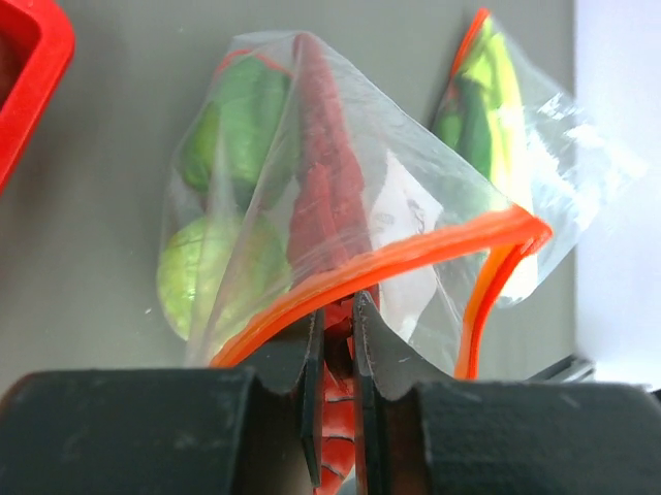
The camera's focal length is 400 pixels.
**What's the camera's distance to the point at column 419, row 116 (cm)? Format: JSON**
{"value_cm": 44.4}

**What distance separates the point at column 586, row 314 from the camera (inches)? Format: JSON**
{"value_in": 28.3}

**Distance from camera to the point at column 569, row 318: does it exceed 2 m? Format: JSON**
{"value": false}

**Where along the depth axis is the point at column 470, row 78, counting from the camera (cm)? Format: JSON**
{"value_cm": 44.2}

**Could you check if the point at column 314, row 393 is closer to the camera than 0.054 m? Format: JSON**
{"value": false}

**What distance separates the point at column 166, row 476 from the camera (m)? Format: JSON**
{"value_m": 0.029}

